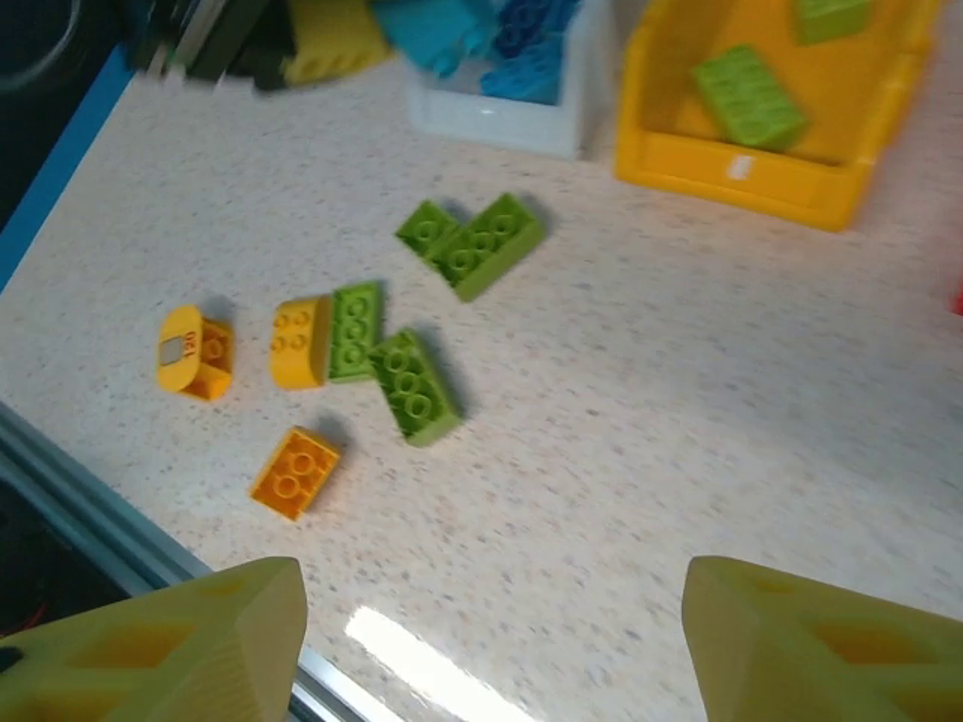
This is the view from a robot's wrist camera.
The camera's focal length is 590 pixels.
Input: right shift needed to reach the yellow-orange bin near column 853, row 83?
Output: yes
Input: How far sideways must you move the gripper to be aligned with the studded yellow block near column 303, row 322? Give it in centimetres. Roughly is fine.
Output: 12 centimeters left
Input: What forward distance along the approach axis separates the fingertips from the yellow-orange bin near column 853, row 83? Give it in centimetres. Roughly is fine.
Output: 28 centimeters
Input: Measure how far the yellow-orange bin near column 853, row 83 sits above or below the gripper's centerline in the wrist view. Give it in centimetres. Roughly is fine.
Output: 7 centimeters up
Input: How far forward must the end effector still travel before its fingertips draw level with the studded yellow block near column 303, row 322? Give it in centimetres. Roughly is fine.
Output: 28 centimeters
